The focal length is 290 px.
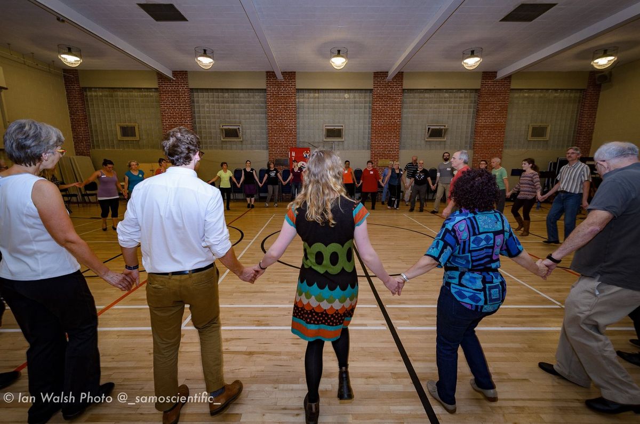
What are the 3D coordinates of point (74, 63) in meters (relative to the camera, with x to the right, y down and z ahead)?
(-6.78, -4.12, 7.89)

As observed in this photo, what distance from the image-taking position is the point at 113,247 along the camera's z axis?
18.4ft

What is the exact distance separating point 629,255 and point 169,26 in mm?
9054

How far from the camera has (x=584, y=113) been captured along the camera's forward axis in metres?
10.9

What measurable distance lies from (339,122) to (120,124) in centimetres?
855

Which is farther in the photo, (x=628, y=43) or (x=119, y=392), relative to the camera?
(x=628, y=43)

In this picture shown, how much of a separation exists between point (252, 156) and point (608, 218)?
1101 centimetres

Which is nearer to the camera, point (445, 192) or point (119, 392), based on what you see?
point (119, 392)

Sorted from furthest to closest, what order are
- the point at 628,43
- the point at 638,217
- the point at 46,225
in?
the point at 628,43 → the point at 638,217 → the point at 46,225

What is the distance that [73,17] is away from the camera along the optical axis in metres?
6.24

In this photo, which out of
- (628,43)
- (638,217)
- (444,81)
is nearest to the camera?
(638,217)

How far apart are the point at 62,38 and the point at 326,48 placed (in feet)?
23.7

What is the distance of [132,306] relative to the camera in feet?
11.0

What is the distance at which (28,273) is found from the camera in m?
1.61

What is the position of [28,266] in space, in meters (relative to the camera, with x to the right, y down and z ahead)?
(-1.65, 0.31, 1.61)

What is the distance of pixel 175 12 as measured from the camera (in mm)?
6289

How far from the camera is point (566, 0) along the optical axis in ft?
19.2

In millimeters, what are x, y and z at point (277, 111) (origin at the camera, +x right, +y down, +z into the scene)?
(-1655, -3866, 10992)

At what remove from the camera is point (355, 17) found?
6582 millimetres

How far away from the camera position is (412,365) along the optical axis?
94.4 inches

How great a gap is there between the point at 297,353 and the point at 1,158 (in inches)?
424

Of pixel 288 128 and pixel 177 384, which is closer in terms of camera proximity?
pixel 177 384

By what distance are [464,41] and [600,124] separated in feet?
23.5
